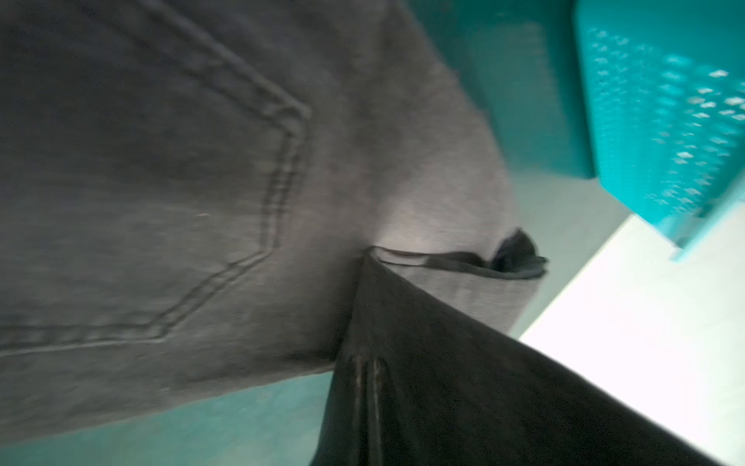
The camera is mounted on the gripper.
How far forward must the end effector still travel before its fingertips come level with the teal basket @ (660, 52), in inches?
~3.2 in
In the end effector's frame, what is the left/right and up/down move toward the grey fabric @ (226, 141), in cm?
5.2 cm to the left, 7.2 cm up
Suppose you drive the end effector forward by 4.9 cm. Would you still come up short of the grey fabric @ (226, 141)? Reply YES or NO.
NO
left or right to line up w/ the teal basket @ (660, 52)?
Right
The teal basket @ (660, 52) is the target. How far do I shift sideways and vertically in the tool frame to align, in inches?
5.4 in to the right, 4.0 in up
